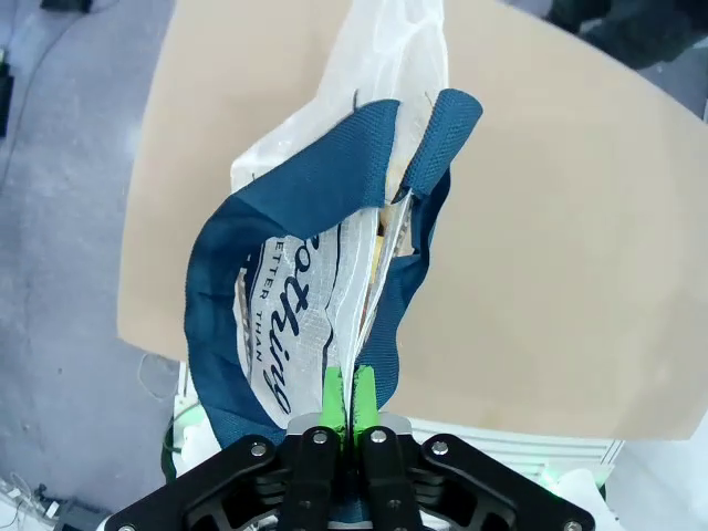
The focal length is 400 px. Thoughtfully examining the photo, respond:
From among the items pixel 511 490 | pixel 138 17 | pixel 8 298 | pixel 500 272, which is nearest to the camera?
pixel 511 490

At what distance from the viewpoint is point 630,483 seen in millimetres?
1235

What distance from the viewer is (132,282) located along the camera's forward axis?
1.706 feet

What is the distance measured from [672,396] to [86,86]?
201.5cm

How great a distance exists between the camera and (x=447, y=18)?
0.431m

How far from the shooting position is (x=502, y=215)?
49.9cm

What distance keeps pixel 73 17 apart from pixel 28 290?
1.210 metres

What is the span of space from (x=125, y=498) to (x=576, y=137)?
248.0 cm

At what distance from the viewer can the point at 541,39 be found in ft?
1.429

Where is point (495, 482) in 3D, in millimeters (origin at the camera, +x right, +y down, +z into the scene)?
(34, 52, 84)

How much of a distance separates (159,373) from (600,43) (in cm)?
194.0

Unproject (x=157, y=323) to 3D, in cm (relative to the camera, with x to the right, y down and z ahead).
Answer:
(-28.8, 7.7, 53.8)

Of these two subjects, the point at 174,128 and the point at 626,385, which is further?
the point at 626,385

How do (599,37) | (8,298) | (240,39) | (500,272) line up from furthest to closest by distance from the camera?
(8,298), (599,37), (500,272), (240,39)

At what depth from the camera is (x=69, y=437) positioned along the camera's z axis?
5.237ft

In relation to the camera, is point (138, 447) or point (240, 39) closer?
point (240, 39)

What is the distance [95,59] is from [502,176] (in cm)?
153.5

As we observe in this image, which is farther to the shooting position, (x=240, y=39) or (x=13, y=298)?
(x=13, y=298)

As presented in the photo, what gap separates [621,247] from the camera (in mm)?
510

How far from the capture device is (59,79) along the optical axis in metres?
1.173

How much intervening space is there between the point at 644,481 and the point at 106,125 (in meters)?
2.530

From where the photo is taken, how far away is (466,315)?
0.535 m

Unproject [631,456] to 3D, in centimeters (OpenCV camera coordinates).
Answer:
(118.1, 79.0, 128.7)
